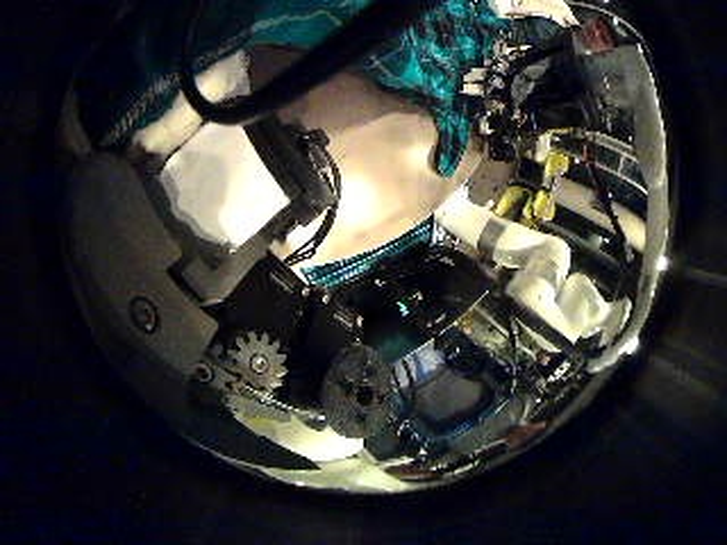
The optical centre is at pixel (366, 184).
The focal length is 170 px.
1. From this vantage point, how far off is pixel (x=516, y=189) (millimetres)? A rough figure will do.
2060 mm
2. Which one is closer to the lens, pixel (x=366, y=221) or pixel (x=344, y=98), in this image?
Pixel (x=344, y=98)
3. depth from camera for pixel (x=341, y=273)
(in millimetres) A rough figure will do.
345 mm
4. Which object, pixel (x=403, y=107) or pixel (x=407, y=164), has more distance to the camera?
Pixel (x=407, y=164)
